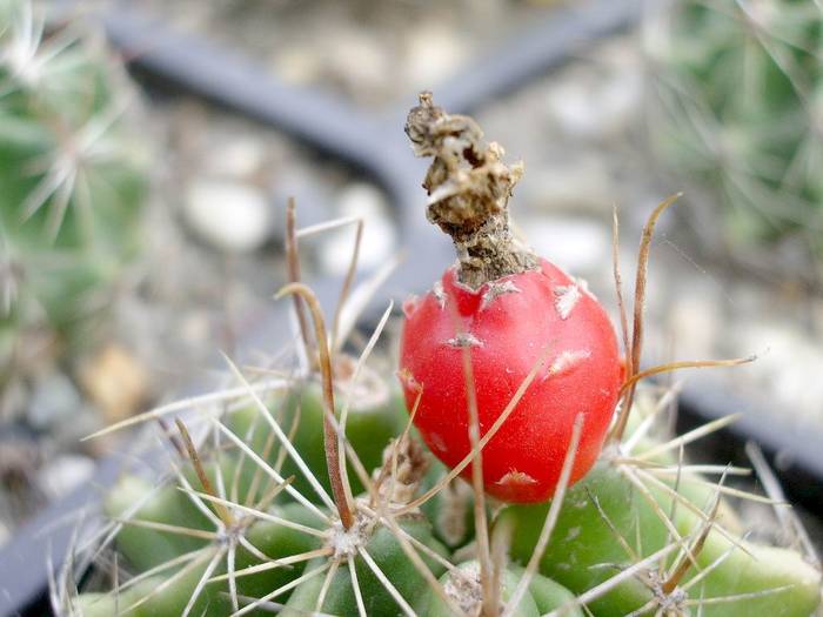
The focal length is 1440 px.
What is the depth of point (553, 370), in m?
0.06
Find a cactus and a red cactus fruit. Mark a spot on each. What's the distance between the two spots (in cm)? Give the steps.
Cactus: at (417, 507), depth ≈ 6.7 cm
Red cactus fruit: at (501, 328), depth ≈ 6.4 cm
Difference across the image ≈ 0.9 cm
Depth difference = 6.7 - 6.4 = 0.3 cm
Distance = √(difference across the image² + depth difference²) = √(0.9² + 0.3²) = 0.9 cm
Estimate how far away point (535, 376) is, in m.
0.06
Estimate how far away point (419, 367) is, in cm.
6.5
